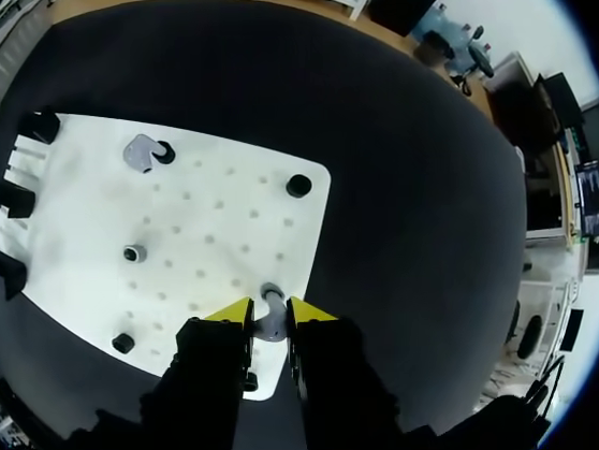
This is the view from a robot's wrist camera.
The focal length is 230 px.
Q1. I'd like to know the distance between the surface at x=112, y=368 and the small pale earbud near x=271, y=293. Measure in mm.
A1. 139

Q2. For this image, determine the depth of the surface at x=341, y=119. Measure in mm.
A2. 150

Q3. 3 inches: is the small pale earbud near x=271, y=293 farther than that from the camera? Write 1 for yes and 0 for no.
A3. 1

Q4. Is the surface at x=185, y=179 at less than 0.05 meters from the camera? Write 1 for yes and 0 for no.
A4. 0

